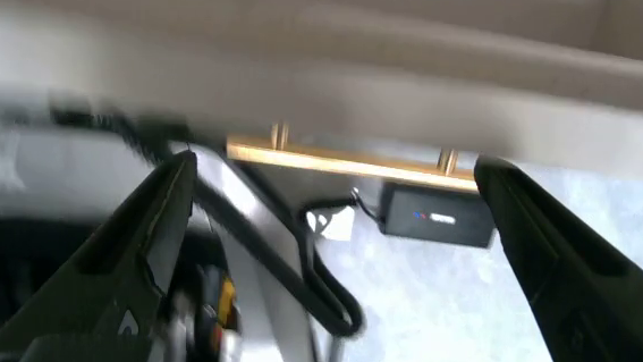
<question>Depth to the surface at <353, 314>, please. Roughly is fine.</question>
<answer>roughly 516 mm</answer>
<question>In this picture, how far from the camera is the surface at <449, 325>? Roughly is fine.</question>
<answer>roughly 821 mm</answer>
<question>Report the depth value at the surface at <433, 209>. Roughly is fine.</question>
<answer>roughly 680 mm</answer>
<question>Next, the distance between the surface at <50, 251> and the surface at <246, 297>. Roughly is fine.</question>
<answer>roughly 251 mm</answer>
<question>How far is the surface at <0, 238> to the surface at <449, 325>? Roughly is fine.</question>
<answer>roughly 808 mm</answer>
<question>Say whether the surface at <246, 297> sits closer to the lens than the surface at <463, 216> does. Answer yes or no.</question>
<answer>yes</answer>
